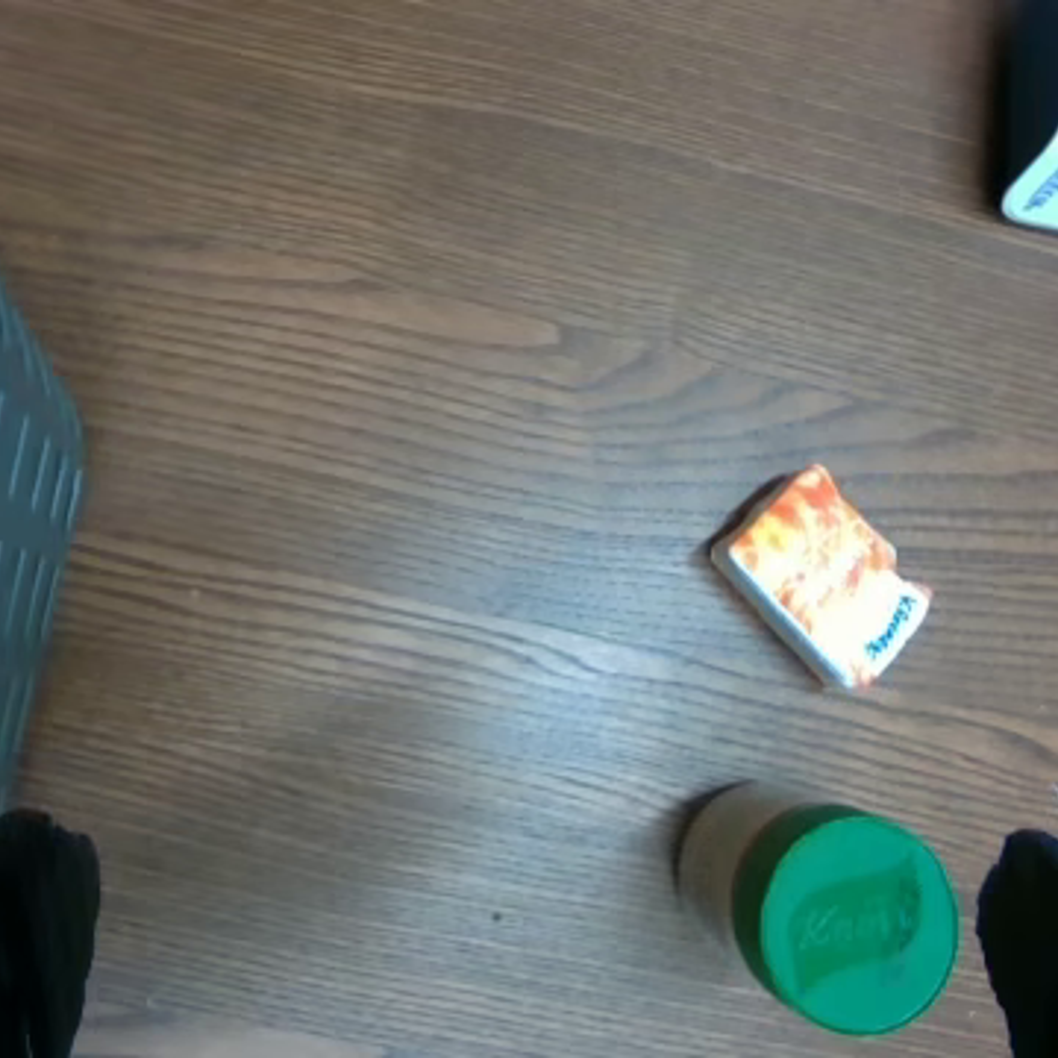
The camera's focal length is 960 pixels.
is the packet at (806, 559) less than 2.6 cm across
No
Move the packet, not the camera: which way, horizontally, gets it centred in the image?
left
